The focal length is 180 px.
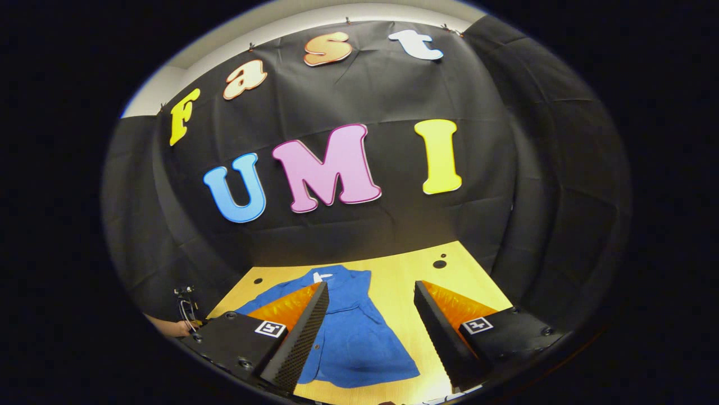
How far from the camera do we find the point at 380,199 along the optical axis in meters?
0.698

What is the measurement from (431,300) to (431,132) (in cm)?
68.2

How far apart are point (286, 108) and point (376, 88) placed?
37.2 cm

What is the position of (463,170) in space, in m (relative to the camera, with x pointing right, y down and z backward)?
(0.427, -0.170, -0.649)

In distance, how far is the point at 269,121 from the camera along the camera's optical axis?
607mm

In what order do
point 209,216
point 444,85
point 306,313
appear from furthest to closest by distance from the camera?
point 209,216 > point 444,85 > point 306,313

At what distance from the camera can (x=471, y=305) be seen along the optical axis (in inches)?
3.34

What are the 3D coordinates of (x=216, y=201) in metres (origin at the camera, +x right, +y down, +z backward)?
(-0.754, -0.030, -0.718)

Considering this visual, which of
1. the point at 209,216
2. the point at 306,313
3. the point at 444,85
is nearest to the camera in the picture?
the point at 306,313

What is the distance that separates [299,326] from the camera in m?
0.076

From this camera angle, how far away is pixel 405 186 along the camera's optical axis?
679 mm

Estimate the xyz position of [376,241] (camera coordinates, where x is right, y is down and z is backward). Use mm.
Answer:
(70, 169, -764)

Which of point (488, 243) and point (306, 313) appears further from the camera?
point (488, 243)

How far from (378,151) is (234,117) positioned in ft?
2.332

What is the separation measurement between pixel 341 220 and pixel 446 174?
0.484m

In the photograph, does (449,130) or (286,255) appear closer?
(449,130)

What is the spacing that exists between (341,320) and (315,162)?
64.2cm

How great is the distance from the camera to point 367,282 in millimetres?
645

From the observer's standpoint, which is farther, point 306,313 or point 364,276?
point 364,276

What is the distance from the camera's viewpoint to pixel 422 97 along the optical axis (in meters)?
0.562

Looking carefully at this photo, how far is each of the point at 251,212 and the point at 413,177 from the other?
74.3cm

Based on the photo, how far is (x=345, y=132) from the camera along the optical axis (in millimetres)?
612

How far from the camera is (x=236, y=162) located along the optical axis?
0.661 m
